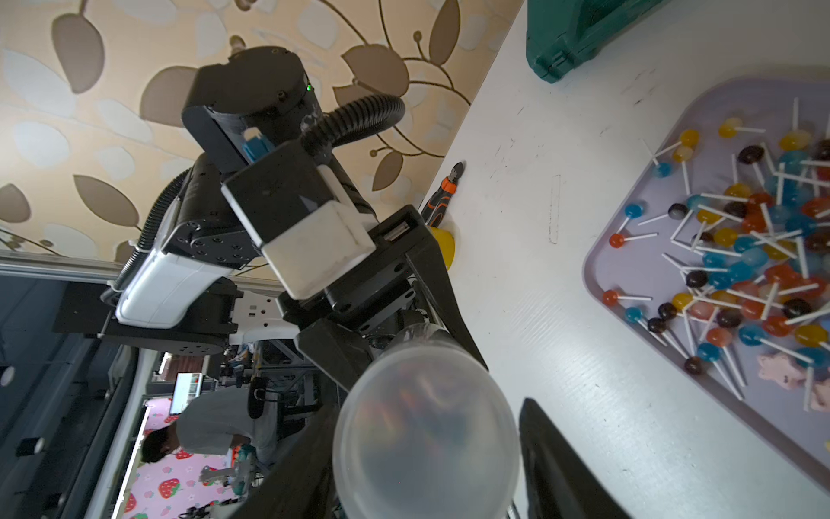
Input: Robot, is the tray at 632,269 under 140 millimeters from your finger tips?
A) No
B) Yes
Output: A) No
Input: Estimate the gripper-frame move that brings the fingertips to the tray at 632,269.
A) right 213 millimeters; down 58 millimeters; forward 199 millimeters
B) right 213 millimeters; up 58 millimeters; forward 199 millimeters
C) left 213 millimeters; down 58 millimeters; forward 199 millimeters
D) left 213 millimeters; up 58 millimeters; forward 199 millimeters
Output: A) right 213 millimeters; down 58 millimeters; forward 199 millimeters
